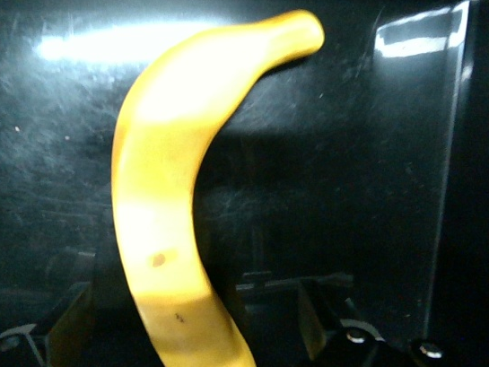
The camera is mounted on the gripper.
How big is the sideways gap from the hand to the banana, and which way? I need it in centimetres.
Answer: left 0.3cm
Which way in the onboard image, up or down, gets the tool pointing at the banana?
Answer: up
